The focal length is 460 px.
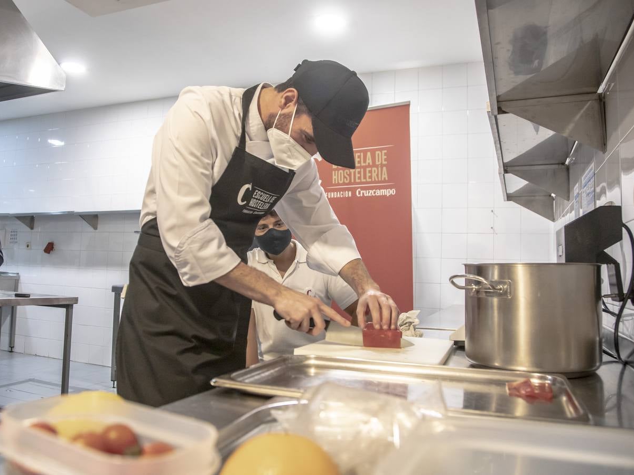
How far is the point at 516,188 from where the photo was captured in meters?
2.91

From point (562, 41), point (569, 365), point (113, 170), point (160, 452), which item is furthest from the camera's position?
point (113, 170)

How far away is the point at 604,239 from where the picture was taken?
1.19 metres

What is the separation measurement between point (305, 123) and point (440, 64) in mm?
3053

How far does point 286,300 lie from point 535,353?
49cm

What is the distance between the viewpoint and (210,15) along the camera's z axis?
3.20 meters

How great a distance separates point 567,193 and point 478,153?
5.09ft

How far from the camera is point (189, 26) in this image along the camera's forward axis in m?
3.35

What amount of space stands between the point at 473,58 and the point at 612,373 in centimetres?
339

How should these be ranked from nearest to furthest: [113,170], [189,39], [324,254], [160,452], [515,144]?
1. [160,452]
2. [324,254]
3. [515,144]
4. [189,39]
5. [113,170]

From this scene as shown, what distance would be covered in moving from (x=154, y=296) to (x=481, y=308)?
2.53 ft

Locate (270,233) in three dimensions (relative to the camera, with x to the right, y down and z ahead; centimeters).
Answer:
(-23, -2, 226)

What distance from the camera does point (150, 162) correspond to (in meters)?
4.97

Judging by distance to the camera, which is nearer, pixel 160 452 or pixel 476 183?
pixel 160 452

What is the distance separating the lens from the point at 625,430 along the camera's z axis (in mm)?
529

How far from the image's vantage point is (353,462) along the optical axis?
41 centimetres

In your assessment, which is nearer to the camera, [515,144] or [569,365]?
[569,365]

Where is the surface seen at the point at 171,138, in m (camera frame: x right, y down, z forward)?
(-0.34, -0.23, 1.07)

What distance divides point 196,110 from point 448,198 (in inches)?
119

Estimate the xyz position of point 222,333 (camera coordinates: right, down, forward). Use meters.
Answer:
(-0.25, 0.26, 1.22)

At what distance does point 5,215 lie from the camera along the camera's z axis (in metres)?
5.50

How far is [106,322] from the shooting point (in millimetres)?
4861

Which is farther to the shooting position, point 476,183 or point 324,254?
point 476,183
